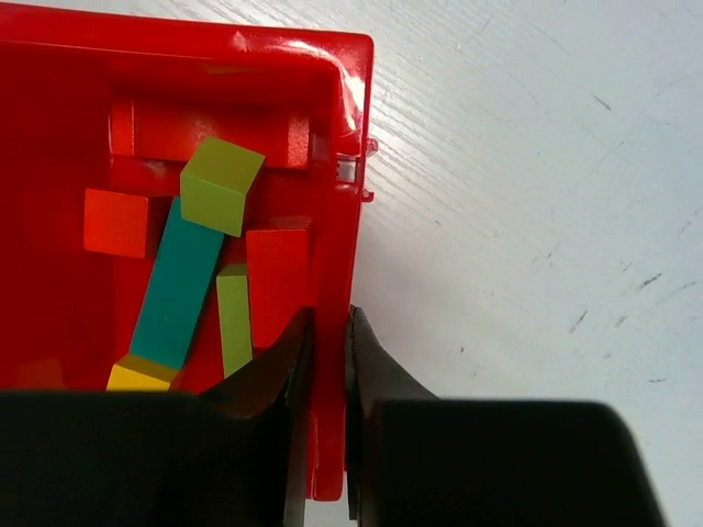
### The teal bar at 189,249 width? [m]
0.024 m

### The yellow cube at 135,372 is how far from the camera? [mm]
178 mm

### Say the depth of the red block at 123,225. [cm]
16.9 cm

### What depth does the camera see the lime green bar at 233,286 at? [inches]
6.9 in

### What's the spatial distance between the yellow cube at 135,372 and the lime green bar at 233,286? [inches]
2.2 in

